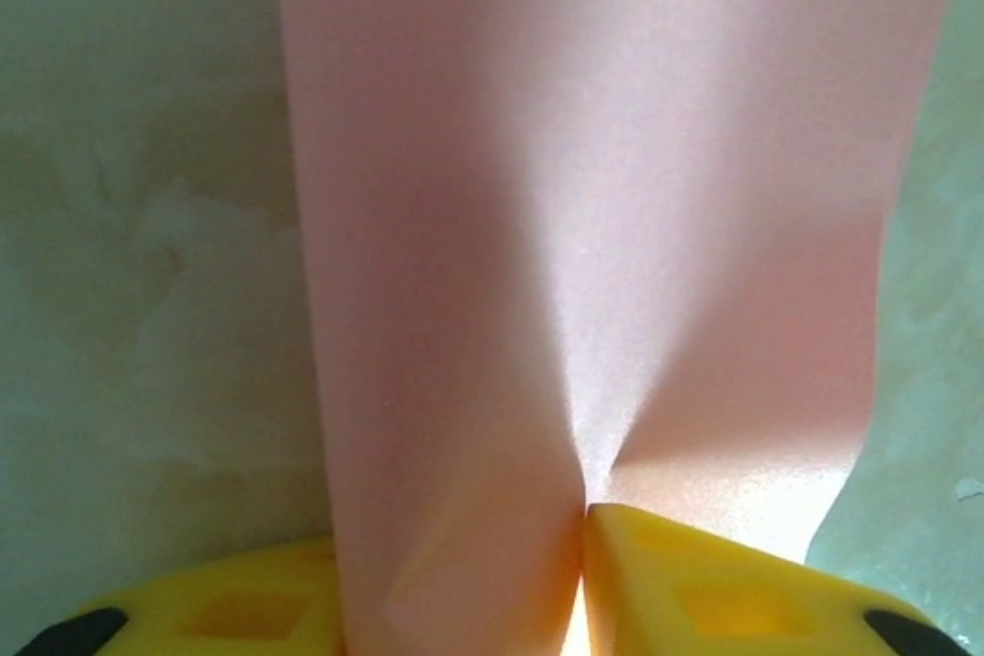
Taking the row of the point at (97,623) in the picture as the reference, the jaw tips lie above it.
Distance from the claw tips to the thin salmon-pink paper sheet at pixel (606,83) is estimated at 5.9 cm.
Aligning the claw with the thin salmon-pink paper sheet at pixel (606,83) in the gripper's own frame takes 1.2 cm to the right and 5.8 cm up.
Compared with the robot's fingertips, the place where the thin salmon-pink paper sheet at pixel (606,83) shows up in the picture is higher.
